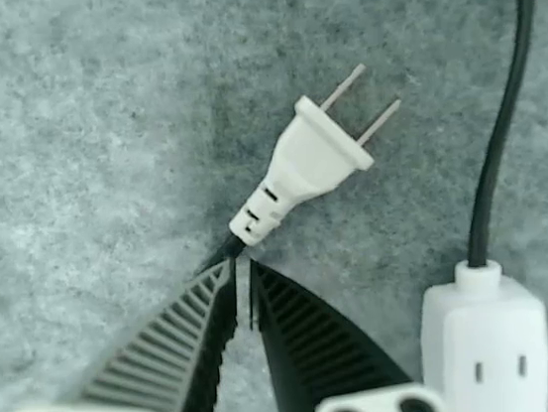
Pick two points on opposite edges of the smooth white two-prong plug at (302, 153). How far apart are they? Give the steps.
True span ≈ 2.0 cm
Edges: (277, 139), (346, 177)
Span in the image = √((346 − 277)² + (177 − 139)²) = 79 px
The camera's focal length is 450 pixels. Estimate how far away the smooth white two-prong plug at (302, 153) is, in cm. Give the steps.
Distance = focal length × true span ÷ span in the image = 450 × 2.0 ÷ 79 = 11.4 cm
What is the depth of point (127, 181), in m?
0.123
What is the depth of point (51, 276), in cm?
13.0
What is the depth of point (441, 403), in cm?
7.2
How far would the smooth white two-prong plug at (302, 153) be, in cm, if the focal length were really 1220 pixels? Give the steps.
Distance = focal length × true span ÷ span in the image = 1220 × 2.0 ÷ 79 = 30.9 cm
